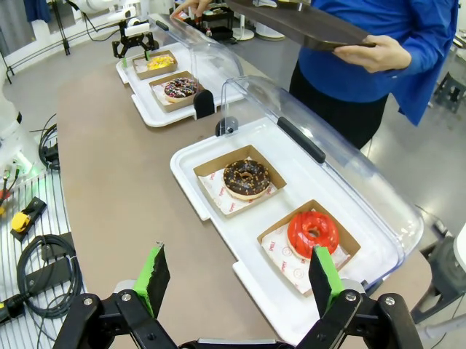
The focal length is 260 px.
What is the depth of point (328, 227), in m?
0.440
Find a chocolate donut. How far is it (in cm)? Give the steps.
Position in the image: (246, 177)
Edge pixels: (223, 179), (270, 179)
Size in the image = 270 - 223 = 47 px
True size ≈ 9.1 cm
Depth = focal length * true size / size in the image = 260 * 9.1 / 47 = 50.3 cm
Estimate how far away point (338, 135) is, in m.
0.396
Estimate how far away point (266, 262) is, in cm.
43.9
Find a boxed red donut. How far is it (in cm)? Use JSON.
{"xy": [292, 265], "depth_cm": 43.3}
